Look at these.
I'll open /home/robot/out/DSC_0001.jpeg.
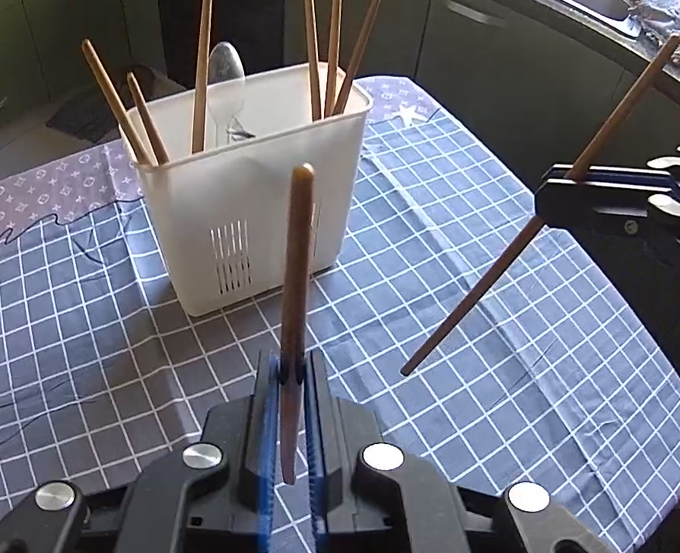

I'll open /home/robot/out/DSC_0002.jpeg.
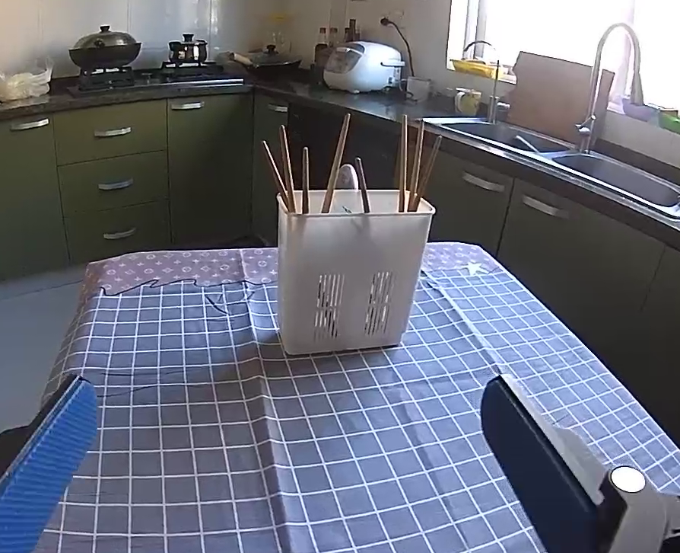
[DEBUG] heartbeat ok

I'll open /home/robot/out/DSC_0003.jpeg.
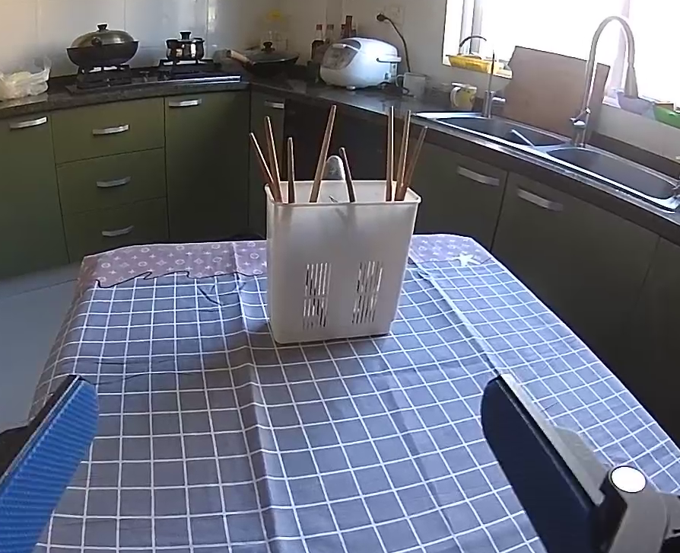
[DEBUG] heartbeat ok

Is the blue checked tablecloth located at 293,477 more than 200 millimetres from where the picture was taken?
Yes.
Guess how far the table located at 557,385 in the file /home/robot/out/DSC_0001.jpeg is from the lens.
~346 millimetres.
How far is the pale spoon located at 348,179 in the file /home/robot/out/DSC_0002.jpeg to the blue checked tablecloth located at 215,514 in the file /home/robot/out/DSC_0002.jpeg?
~332 millimetres.
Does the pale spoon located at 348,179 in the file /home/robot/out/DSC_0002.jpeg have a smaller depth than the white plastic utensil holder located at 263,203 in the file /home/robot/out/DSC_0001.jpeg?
No.
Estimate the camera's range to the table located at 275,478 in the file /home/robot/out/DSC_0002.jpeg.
~341 millimetres.
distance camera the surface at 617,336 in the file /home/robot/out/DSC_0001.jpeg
~379 millimetres.
